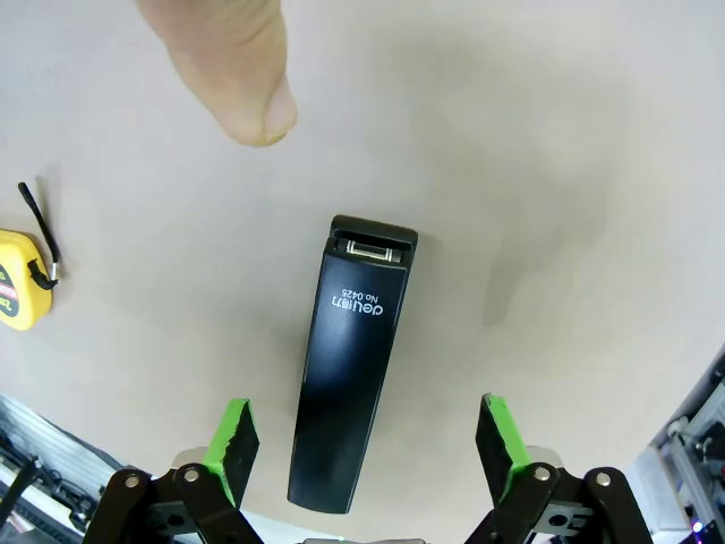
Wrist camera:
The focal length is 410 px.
The tape measure vs the black stapler, which is nearer the lens? Use a full sentence. Answer: The nearer to the camera, of the tape measure and the black stapler, is the black stapler.
Give me the width of the black stapler, please. Use a full sentence. Answer: Edge to edge, the black stapler spans 2.7 cm.
